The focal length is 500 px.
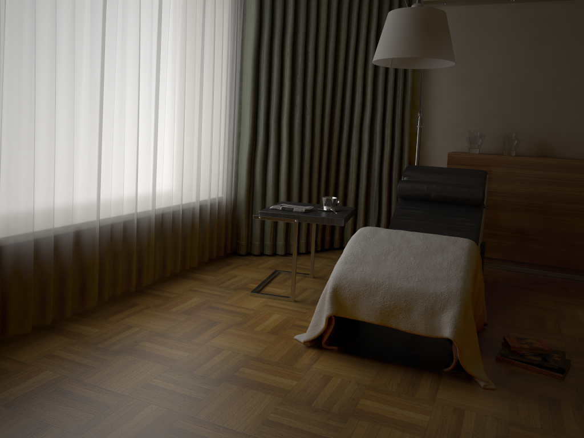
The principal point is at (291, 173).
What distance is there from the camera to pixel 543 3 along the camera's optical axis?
4.14 metres

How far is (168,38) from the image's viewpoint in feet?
10.0

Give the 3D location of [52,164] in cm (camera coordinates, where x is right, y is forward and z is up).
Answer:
(-110, 232, 4)

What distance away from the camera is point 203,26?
337 centimetres

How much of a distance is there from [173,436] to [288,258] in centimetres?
239

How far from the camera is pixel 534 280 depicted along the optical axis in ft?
12.1

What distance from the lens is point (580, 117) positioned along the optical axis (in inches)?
161

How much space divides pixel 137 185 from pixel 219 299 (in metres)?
0.81

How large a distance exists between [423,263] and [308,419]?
89 cm

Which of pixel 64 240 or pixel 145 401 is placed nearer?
pixel 145 401

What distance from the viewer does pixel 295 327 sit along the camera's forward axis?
2593 mm

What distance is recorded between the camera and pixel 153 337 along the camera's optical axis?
7.82 ft

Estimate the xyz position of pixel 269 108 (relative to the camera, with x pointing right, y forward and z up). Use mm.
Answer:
(-177, 3951, 514)

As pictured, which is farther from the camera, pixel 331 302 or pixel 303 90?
pixel 303 90

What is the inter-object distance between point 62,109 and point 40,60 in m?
0.24

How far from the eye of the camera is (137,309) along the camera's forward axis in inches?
108

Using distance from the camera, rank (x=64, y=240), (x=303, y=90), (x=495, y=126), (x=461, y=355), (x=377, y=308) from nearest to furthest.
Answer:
1. (x=461, y=355)
2. (x=377, y=308)
3. (x=64, y=240)
4. (x=303, y=90)
5. (x=495, y=126)

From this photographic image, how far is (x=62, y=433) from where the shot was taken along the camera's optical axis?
1.62 metres

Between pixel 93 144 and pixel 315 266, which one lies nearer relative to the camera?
pixel 93 144

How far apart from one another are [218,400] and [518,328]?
1731mm

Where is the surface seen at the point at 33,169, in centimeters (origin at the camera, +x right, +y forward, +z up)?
(-114, 223, 2)

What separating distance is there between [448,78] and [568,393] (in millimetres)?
2988

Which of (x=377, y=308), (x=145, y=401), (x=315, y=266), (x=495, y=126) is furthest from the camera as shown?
(x=495, y=126)
